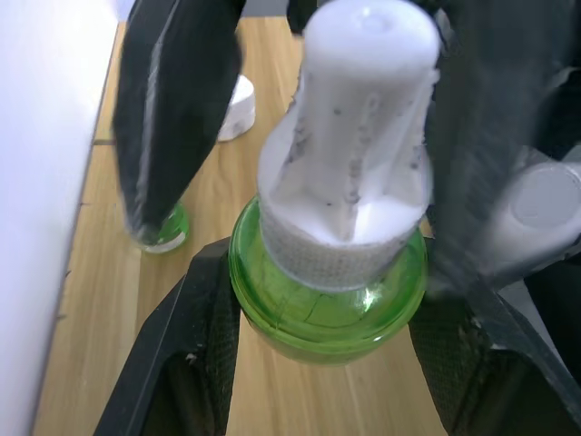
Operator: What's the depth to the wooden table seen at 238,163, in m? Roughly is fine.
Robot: Roughly 0.35 m.
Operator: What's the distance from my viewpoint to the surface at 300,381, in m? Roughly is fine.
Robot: About 0.24 m.
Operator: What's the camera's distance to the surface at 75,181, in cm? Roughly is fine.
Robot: About 32 cm.
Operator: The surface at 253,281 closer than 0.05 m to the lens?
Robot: no
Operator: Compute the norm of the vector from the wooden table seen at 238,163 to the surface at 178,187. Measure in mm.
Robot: I get 282 mm.
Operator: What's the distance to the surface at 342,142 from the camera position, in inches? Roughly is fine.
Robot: It's 2 in away.
